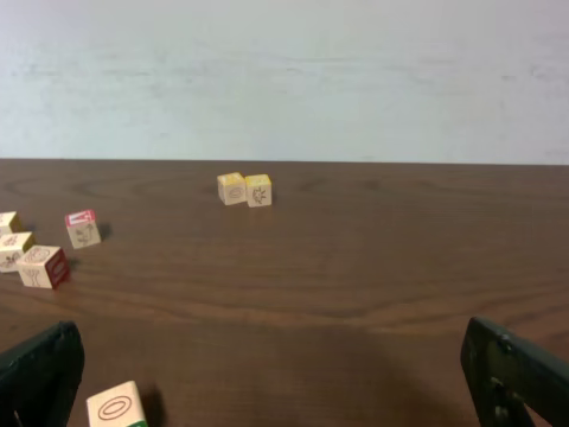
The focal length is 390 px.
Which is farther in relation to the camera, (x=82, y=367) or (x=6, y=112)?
(x=6, y=112)

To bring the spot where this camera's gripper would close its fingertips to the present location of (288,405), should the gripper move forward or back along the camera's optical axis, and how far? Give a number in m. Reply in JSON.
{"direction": "forward", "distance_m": 0.167}

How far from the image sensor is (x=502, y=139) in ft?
1.818

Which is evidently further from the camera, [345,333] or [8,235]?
[8,235]

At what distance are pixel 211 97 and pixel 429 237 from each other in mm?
352

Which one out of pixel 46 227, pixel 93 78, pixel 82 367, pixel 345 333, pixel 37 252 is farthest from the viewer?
pixel 93 78

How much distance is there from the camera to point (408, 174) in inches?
22.12

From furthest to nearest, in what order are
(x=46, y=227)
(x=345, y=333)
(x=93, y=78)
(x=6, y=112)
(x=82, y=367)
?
1. (x=6, y=112)
2. (x=93, y=78)
3. (x=46, y=227)
4. (x=345, y=333)
5. (x=82, y=367)

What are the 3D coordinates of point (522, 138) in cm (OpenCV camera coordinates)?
(33.2, -10.6, 55.2)

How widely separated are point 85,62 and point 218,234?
340 millimetres

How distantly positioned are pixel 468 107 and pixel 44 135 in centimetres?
64.6

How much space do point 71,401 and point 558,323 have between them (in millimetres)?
367

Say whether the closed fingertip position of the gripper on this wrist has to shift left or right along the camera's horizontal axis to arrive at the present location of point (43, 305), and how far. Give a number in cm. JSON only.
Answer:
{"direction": "left", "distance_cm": 21.4}

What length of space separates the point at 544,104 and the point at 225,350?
52.0cm

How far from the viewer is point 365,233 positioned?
0.437 metres

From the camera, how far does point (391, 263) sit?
39.2 centimetres

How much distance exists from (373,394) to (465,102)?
424mm

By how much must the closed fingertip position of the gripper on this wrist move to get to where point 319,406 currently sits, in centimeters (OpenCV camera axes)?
(2.9, 9.6, 16.7)

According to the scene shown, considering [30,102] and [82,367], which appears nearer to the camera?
[82,367]

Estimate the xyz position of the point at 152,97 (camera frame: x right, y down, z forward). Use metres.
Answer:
(-0.197, -0.172, 0.560)

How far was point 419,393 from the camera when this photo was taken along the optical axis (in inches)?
10.67

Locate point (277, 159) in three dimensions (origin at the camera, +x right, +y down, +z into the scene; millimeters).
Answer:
(-11, -84, 597)

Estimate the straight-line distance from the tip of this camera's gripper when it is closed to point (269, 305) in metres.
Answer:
0.251

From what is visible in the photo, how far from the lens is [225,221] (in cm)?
45.9

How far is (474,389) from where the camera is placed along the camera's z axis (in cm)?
9.2

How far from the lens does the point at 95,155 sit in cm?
61.5

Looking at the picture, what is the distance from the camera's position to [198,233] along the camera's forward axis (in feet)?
1.433
